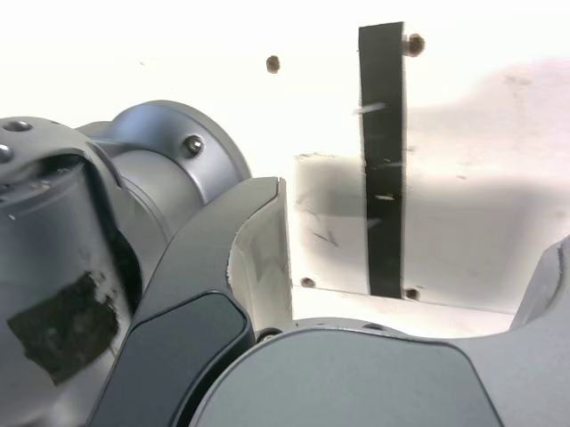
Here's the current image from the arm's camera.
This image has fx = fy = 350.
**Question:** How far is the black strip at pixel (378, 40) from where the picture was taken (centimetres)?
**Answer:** Its depth is about 15.0 cm.

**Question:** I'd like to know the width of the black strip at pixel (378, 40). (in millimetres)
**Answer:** Probably around 18 mm.

